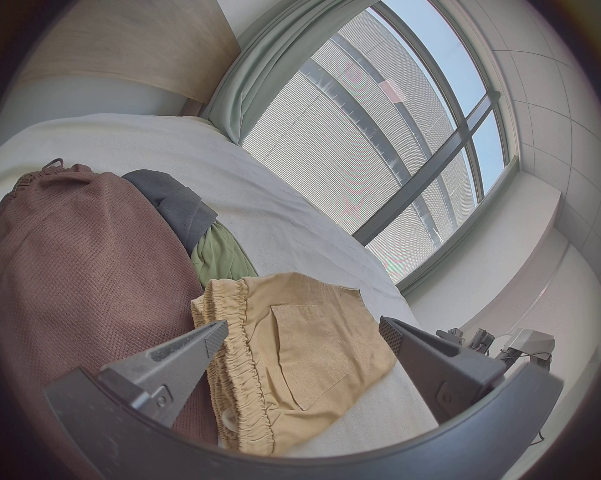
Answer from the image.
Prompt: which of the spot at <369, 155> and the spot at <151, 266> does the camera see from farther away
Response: the spot at <369, 155>

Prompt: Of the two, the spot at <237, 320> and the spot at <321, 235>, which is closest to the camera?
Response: the spot at <237, 320>

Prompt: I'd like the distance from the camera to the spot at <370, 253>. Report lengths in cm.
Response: 143.8 cm

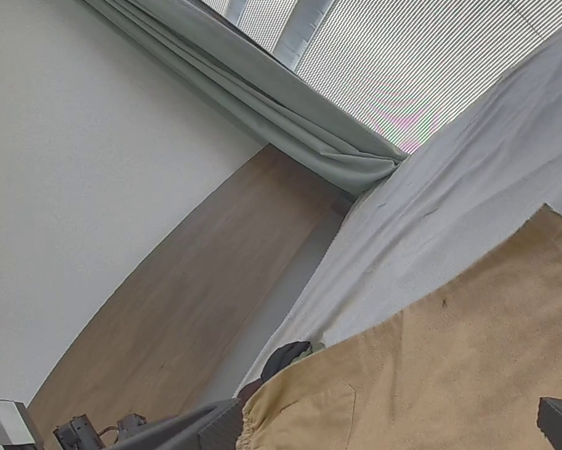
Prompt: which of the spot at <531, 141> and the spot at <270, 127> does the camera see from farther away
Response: the spot at <270, 127>

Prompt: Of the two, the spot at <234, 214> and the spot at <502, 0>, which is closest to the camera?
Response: the spot at <502, 0>

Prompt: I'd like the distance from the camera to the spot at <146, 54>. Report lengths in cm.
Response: 150.8 cm

